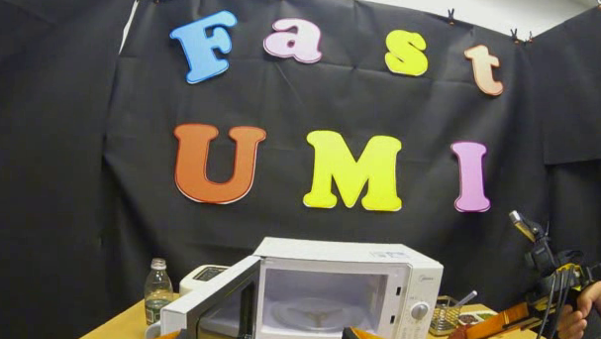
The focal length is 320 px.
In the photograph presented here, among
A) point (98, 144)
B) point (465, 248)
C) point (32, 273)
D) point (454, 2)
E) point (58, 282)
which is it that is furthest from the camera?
point (454, 2)

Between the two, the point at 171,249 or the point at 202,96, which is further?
the point at 202,96

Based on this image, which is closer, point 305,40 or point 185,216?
point 185,216

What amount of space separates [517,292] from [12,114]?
6.119 feet

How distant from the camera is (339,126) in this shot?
1.073 metres

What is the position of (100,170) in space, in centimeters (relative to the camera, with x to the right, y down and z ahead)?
(-64.3, -0.6, 87.7)

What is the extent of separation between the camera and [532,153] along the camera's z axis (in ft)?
3.479

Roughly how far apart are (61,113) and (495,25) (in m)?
1.866

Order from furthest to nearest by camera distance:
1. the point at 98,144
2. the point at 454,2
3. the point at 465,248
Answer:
the point at 454,2
the point at 465,248
the point at 98,144

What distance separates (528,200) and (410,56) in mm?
804

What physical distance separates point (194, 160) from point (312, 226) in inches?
18.05

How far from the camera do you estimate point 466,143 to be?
3.524 ft

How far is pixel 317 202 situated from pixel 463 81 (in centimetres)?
80.9

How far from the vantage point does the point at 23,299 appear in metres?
0.545

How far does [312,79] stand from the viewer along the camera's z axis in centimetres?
108.7

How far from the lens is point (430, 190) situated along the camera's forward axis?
1.052 meters

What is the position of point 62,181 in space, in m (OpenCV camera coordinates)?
(-0.692, 0.026, 0.736)

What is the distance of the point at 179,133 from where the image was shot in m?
1.001

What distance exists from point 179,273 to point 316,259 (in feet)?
1.856

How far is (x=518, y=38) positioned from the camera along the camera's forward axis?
1.206 m

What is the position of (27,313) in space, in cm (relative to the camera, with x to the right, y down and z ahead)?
(-76.1, 44.3, 54.3)

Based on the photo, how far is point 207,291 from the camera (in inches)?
14.04

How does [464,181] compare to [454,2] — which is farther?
[454,2]
